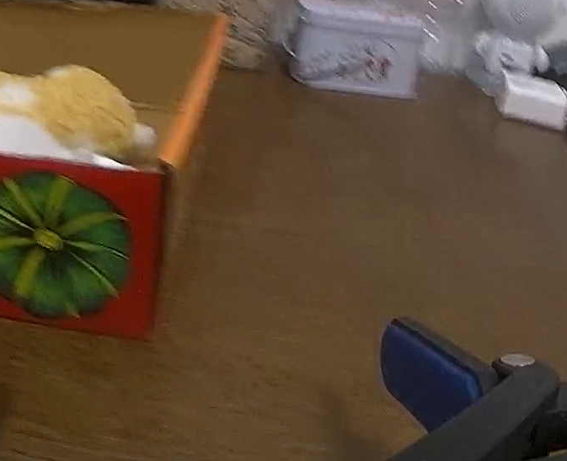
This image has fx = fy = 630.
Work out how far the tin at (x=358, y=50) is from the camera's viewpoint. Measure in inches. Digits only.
19.3
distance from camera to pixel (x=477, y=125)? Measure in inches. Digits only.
18.9
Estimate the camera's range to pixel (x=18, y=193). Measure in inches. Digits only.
7.3
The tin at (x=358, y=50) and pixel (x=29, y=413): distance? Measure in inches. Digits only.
15.5
